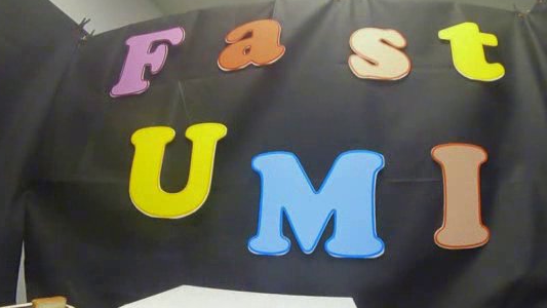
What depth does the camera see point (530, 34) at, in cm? roughly 79.5 cm
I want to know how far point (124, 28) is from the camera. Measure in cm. roughly 119.6 cm
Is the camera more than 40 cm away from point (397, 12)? yes
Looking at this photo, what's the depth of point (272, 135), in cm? roughly 88.4 cm
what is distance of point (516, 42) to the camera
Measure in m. roughly 0.812 m
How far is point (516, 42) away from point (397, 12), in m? roughly 0.401 m
